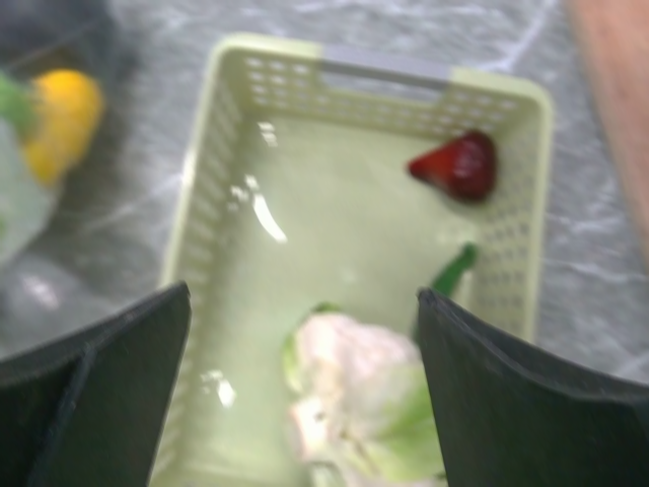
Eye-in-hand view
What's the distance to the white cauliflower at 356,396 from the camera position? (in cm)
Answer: 22.4 cm, roughly.
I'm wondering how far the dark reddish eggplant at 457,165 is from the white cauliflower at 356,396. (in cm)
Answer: approx 16.8 cm
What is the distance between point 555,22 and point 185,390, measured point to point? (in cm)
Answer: Estimated: 40.8 cm.
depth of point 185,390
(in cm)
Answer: I'd estimate 28.9 cm.
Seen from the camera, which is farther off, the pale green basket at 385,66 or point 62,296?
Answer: The more distant is point 62,296.
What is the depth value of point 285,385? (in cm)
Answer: It's roughly 31.4 cm from the lens.
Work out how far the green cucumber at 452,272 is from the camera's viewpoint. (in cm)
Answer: The green cucumber at 452,272 sits about 32.0 cm away.
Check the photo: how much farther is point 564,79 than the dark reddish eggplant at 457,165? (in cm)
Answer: Something like 6.1 cm.
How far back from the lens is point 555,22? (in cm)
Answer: Maybe 36.7 cm.
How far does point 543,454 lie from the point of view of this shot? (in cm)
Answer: It's roughly 6.6 cm from the lens.
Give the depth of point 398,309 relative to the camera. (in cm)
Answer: I'd say 32.5 cm.
